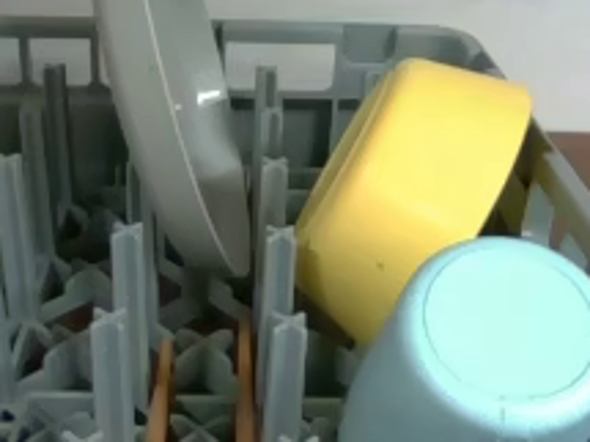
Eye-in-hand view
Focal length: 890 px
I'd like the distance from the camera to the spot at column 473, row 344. It's about 0.230 m away.
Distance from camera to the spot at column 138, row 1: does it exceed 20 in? No
